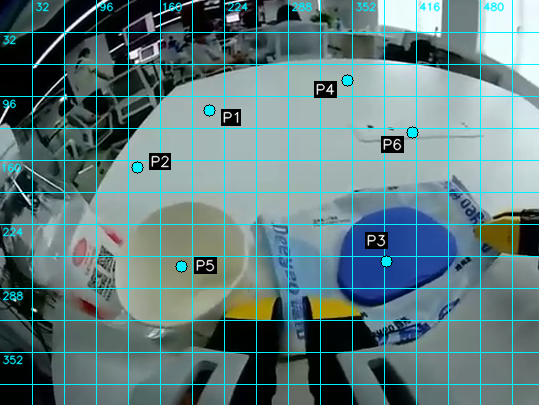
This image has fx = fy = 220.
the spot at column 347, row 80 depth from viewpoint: 45.7 centimeters
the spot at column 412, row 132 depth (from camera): 27.3 centimeters
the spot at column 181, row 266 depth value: 12.3 centimeters
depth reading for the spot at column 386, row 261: 14.0 centimeters
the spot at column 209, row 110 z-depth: 42.4 centimeters
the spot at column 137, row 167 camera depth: 32.0 centimeters
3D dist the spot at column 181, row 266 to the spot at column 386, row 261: 14.2 centimeters
